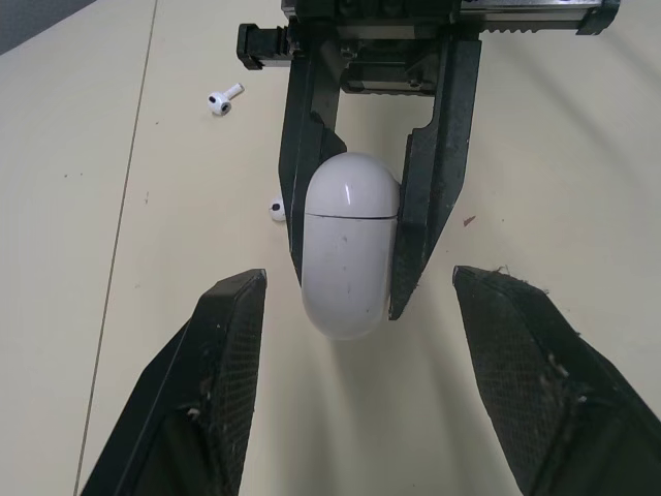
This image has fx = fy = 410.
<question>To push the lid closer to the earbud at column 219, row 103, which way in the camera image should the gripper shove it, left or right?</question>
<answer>Left.</answer>
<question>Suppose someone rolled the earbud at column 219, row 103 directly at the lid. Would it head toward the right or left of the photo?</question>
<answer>Right.</answer>
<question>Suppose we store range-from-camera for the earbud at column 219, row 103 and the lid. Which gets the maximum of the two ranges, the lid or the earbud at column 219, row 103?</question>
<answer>The earbud.</answer>
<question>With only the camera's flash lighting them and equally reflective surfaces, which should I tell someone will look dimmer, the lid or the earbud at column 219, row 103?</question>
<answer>The earbud.</answer>
